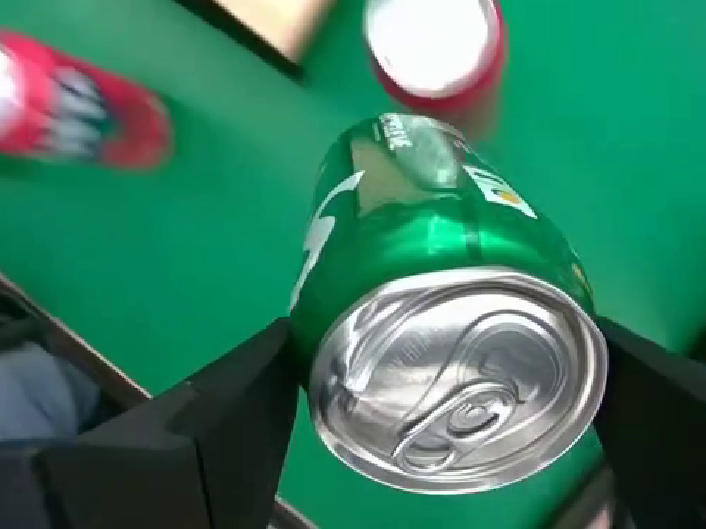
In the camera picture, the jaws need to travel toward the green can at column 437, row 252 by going up.
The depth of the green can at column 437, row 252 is 8.2 centimetres.
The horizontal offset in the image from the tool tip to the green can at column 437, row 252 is 0.5 centimetres left.
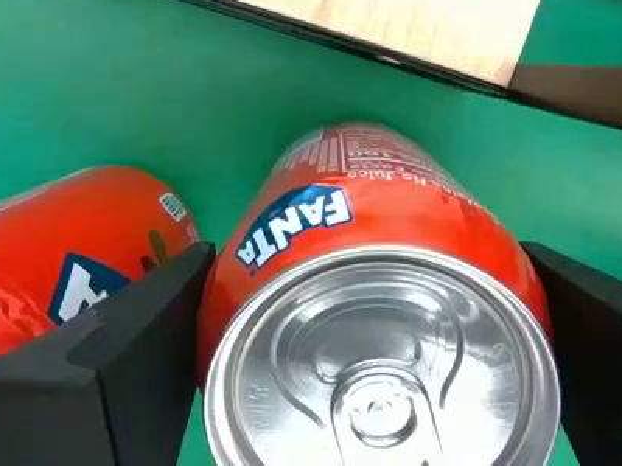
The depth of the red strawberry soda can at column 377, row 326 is 7.5 centimetres.
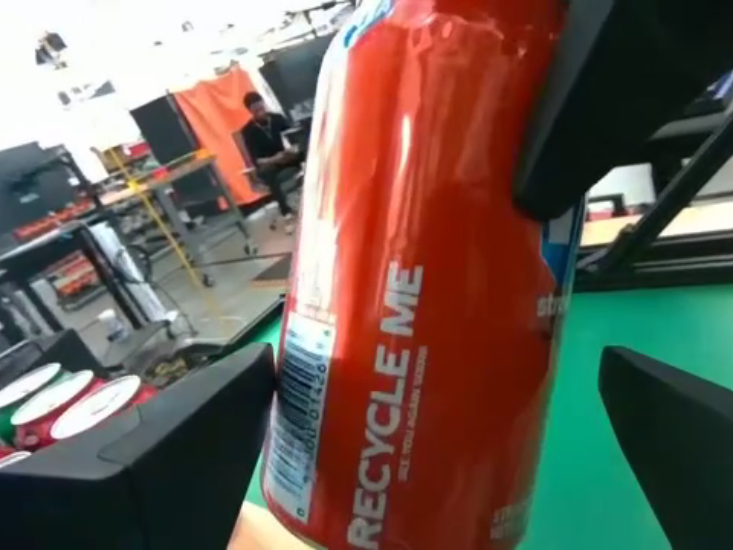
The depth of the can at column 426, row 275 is 8.5 centimetres.
